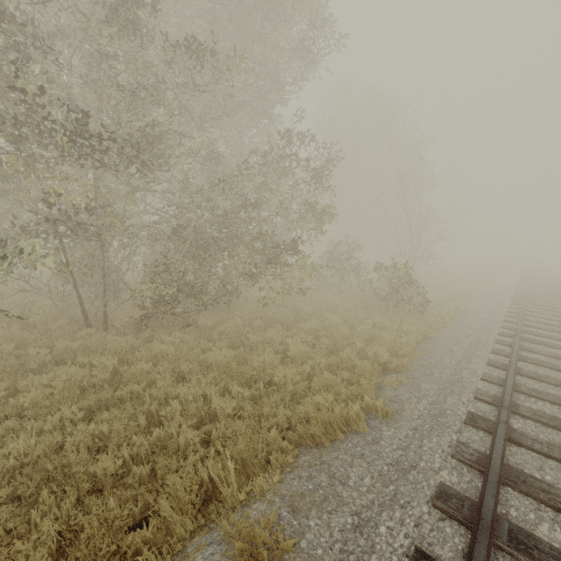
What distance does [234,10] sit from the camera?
9.66 meters

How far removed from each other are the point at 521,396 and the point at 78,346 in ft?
32.9

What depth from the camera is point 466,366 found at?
22.5ft

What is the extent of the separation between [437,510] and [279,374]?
355 centimetres

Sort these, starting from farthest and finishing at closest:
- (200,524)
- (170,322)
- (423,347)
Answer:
(170,322) > (423,347) > (200,524)

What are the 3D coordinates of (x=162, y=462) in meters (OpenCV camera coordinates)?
(-1.69, 2.61, 4.02)

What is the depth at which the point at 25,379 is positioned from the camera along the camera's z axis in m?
6.04

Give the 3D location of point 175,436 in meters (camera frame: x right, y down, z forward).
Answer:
(-1.74, 2.58, 4.65)

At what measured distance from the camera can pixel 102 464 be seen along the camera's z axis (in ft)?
12.6

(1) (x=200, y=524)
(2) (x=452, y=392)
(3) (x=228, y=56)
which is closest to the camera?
(1) (x=200, y=524)

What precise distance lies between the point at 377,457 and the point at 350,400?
5.59 ft

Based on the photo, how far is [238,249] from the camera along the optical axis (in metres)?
9.70

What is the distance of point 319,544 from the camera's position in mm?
2906

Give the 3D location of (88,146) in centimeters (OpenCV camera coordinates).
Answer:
(-411, -286, 600)

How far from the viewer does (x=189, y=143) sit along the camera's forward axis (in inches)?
324

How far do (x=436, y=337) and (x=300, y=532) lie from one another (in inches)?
313

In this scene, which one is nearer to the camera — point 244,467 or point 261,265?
point 244,467

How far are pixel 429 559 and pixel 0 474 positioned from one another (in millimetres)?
5249

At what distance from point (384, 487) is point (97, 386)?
5.75 metres

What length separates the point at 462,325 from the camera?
1035 cm

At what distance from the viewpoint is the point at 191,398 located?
530cm

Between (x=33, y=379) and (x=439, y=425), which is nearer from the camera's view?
(x=439, y=425)

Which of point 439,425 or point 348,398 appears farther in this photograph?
point 348,398
